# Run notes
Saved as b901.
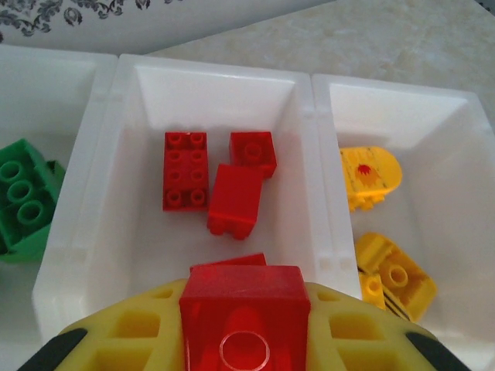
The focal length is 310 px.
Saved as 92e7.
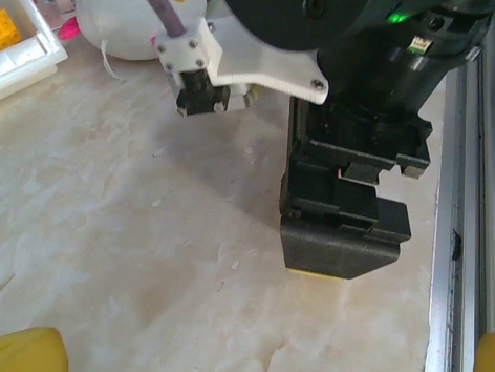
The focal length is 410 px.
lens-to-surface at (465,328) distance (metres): 0.232
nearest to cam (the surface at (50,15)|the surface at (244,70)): surface at (244,70)
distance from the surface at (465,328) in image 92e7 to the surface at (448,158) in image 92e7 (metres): 0.130
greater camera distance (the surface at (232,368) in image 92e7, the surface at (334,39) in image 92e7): surface at (232,368) in image 92e7
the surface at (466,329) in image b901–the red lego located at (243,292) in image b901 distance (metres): 0.201
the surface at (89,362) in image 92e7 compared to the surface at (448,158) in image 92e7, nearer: surface at (89,362) in image 92e7
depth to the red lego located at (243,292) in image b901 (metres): 0.069
